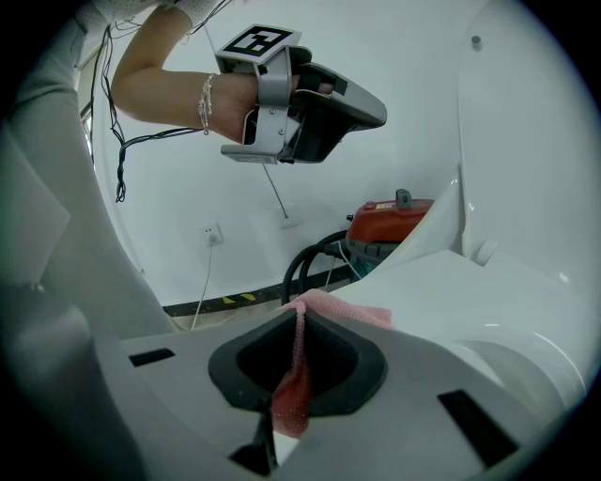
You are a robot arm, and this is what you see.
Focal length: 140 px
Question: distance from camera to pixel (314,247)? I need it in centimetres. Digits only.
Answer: 62.8

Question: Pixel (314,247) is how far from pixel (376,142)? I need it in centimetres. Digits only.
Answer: 61.9

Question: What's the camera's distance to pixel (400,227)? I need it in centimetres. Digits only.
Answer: 31.6

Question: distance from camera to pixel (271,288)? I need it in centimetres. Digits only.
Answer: 70.5

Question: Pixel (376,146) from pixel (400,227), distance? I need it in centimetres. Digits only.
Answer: 53.9

